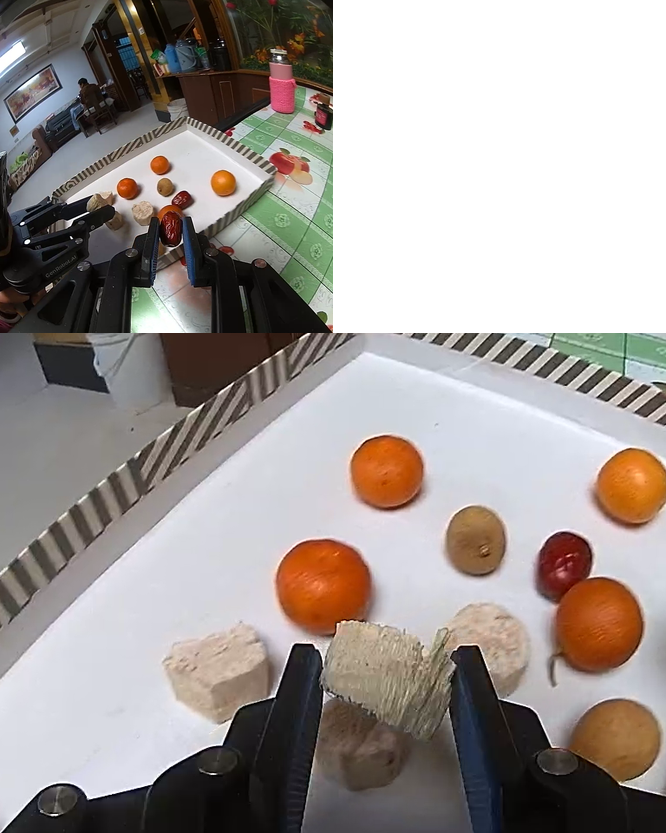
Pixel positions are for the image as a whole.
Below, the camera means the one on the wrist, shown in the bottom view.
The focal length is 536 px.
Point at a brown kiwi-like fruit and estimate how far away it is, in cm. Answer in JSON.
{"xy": [475, 540], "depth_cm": 19.3}
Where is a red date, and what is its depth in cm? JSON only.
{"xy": [561, 564], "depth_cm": 18.9}
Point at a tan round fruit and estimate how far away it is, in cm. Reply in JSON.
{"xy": [616, 738], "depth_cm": 13.5}
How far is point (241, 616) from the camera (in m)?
0.19
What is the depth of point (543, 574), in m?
0.19
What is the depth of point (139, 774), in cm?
14.3
